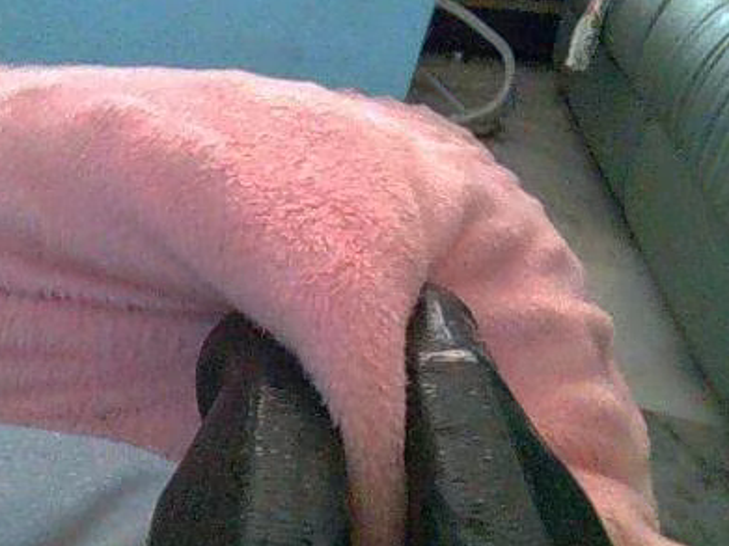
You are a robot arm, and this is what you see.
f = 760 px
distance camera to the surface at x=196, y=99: 0.101 m
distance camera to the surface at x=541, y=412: 0.123 m
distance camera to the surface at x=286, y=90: 0.107 m
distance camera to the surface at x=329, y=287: 0.069 m
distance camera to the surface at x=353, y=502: 0.064 m
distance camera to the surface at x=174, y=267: 0.088 m
